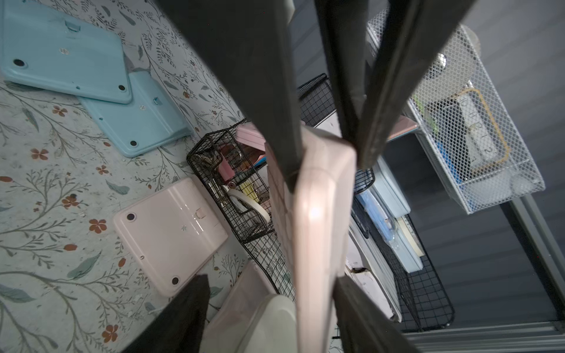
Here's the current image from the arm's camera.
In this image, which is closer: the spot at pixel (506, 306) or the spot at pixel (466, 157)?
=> For the spot at pixel (506, 306) versus the spot at pixel (466, 157), closer to the camera is the spot at pixel (466, 157).
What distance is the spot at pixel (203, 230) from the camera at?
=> The spot at pixel (203, 230) appears at a camera distance of 29.6 cm.
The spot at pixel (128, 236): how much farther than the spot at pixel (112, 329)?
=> The difference in camera distance, the spot at pixel (128, 236) minus the spot at pixel (112, 329), is 3.9 cm.
